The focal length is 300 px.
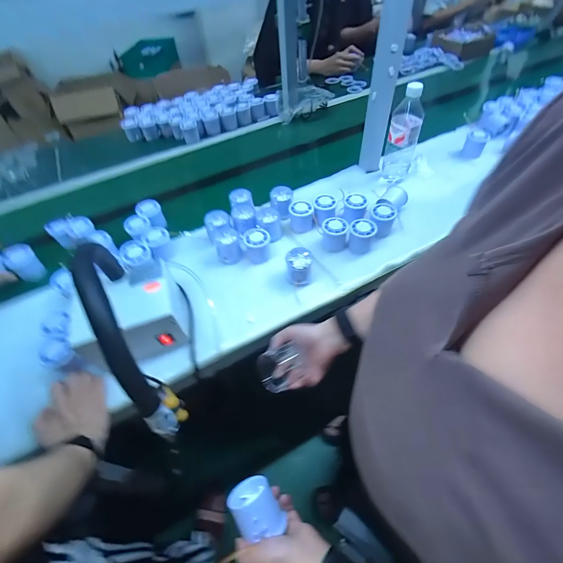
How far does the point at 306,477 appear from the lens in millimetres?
1038

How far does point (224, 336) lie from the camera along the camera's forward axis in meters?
0.564

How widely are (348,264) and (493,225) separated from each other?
0.481m

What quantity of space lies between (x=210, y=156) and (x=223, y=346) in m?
0.774

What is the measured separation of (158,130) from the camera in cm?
105.0

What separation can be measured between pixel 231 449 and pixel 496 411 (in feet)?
3.670

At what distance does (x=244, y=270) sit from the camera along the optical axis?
0.653 metres

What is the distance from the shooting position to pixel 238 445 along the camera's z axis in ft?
3.567

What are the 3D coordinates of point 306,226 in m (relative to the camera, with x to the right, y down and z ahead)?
(0.060, -0.133, 0.725)

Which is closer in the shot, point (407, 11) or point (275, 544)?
point (275, 544)

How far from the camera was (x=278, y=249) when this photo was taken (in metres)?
0.683

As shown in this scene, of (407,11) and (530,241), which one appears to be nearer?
(530,241)

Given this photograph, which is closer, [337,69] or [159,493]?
[159,493]

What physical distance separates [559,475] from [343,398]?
107.8 cm

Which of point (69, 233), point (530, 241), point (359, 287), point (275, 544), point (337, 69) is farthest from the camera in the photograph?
point (337, 69)

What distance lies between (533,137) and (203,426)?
1114 mm

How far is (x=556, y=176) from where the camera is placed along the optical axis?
0.168 m

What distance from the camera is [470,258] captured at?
0.569 feet

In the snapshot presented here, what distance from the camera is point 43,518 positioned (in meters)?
0.290

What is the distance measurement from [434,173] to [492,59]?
1.068 metres

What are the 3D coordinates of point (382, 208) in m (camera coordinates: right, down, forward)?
(0.226, -0.163, 0.674)

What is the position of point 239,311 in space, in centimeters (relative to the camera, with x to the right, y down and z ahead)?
(-8.3, 5.9, 59.2)

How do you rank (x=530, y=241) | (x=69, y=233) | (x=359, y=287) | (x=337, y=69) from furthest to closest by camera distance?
(x=337, y=69) > (x=69, y=233) > (x=359, y=287) > (x=530, y=241)
